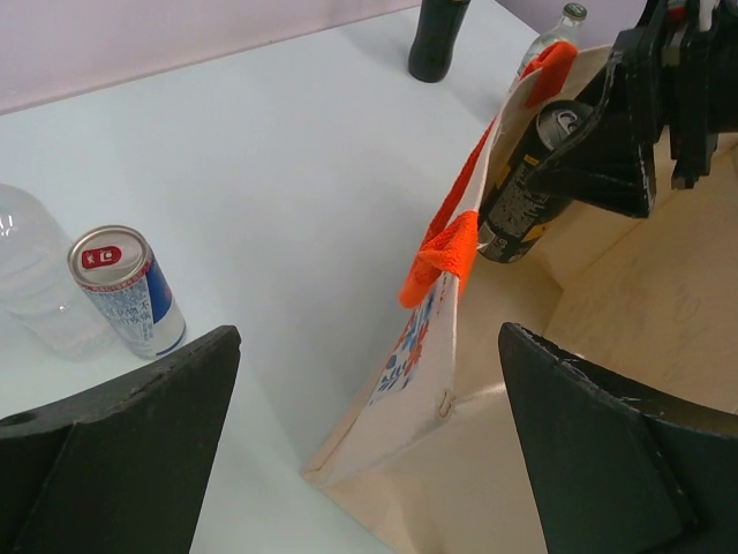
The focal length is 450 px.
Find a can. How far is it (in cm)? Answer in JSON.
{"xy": [113, 264], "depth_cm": 30.7}
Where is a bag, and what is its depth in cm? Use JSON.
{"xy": [634, 294], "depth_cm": 36.5}
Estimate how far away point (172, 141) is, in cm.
54.6
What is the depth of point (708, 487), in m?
0.057
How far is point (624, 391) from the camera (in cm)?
8.7
